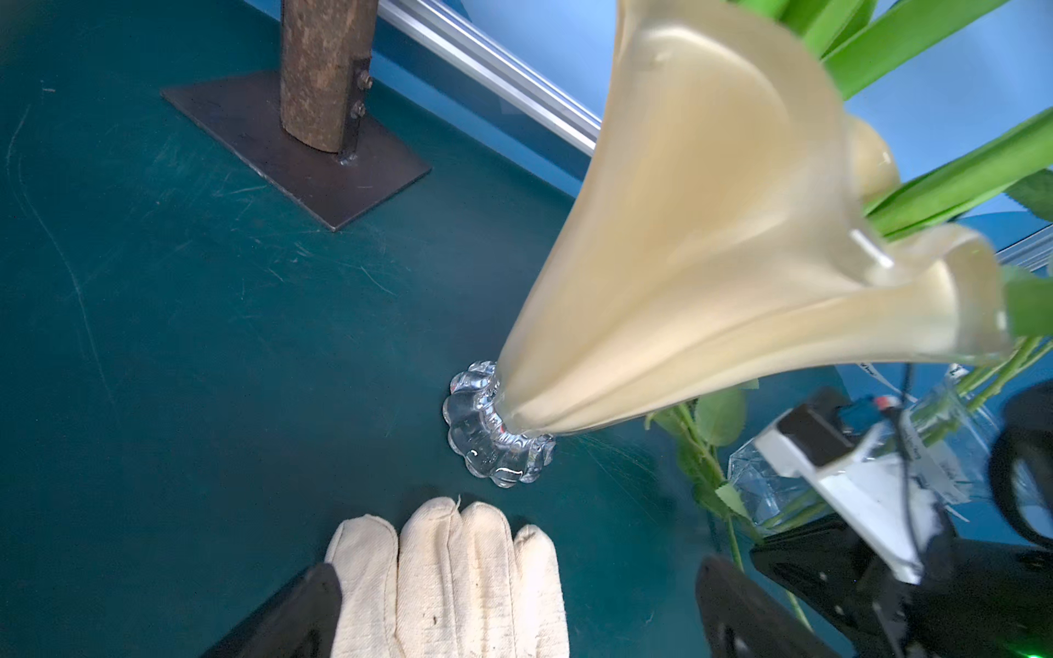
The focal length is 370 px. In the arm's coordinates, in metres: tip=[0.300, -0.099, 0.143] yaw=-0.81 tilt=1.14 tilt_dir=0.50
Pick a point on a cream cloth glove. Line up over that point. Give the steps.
Cream cloth glove: at (456, 580)
Where the gripper would land: (400, 588)
Error right in the image ≈ 0.028 m
Error up in the image ≈ 0.005 m
Image right, in the arm's axes = (cos(yaw), sin(yaw)) = (cos(-0.81), sin(-0.81)) = (0.689, -0.724)
Image up, in the arm's axes = (-sin(yaw), cos(yaw)) = (0.724, 0.689)
Move = error right × image right + error up × image up = 0.028 × (0.689, -0.724) + 0.005 × (0.724, 0.689) = (0.023, -0.017) m
Goal = tip + move = (0.300, -0.099) + (0.023, -0.017) = (0.323, -0.116) m
Length of the move = √(0.023² + (-0.017)²) = 0.029 m
Lined up already (within 0.02 m)? 0.029 ≥ 0.02, so no
